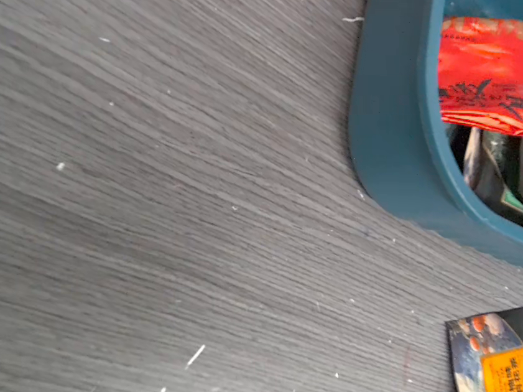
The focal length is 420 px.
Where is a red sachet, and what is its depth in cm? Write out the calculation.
Pixel: (513, 69)
Endpoints: (509, 134), (517, 21)
Size in pixels = sqrt((517 - 509)^2 + (134 - 21)^2) = 113 px
True size ≈ 5.2 cm
Distance from the camera = focal length * true size / size in pixels = 420 * 5.2 / 113 = 19.3 cm
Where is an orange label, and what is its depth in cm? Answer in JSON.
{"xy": [510, 372], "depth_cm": 25.0}
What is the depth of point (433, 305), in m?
0.234
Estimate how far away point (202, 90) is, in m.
0.170
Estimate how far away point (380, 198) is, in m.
0.199
